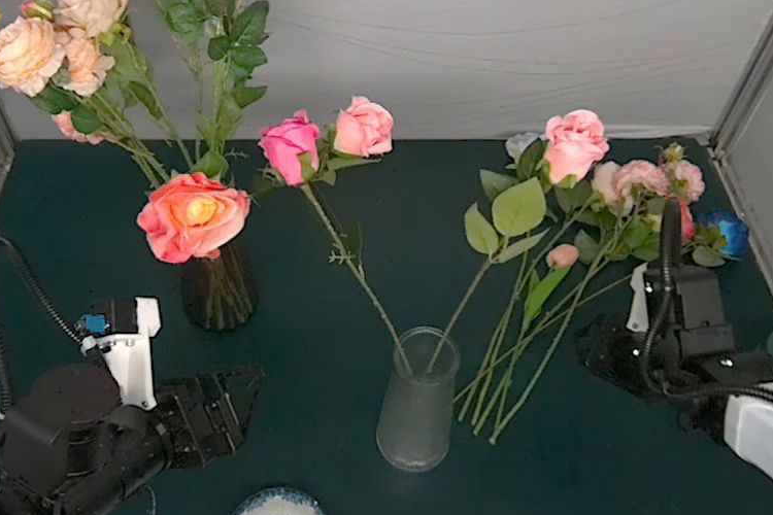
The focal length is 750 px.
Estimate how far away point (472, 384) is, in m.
0.955
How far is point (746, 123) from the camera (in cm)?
122.8
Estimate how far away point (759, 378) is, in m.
0.614
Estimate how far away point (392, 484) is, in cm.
89.8
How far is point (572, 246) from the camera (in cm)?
109.0
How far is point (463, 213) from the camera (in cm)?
70.3
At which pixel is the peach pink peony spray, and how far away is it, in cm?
(65, 47), 72.1 cm
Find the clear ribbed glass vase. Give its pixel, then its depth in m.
(416, 409), 0.856 m
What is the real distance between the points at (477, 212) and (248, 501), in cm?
40.5
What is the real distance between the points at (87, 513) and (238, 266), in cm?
44.4
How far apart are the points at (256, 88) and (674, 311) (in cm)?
50.5
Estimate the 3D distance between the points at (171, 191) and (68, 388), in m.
0.169
